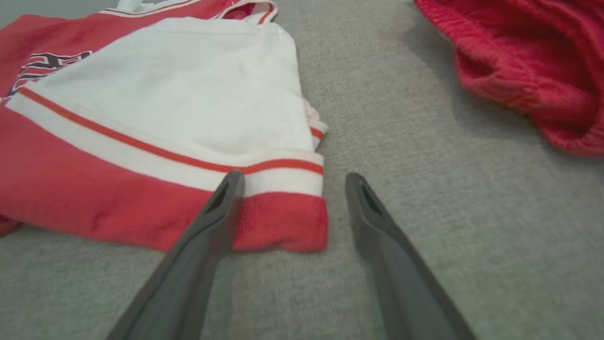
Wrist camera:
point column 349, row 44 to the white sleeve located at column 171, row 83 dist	10.5 centimeters
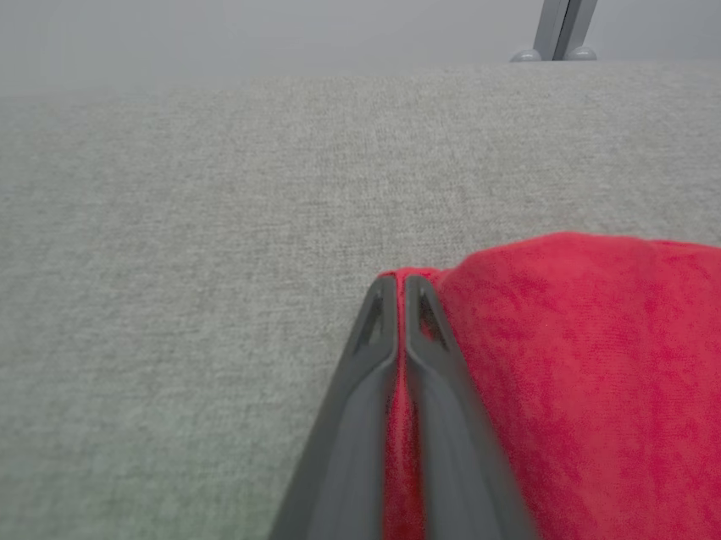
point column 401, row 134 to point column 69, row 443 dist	13.6 centimeters
